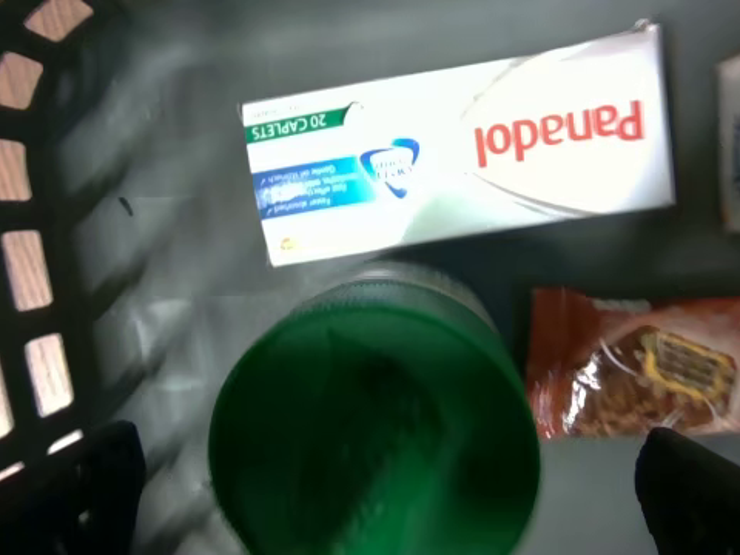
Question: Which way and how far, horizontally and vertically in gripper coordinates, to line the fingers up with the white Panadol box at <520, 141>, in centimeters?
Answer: 3.7 cm to the right and 4.4 cm up

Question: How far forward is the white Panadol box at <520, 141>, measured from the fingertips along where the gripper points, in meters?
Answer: 0.075 m

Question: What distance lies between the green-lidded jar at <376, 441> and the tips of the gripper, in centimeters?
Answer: 0.7 cm

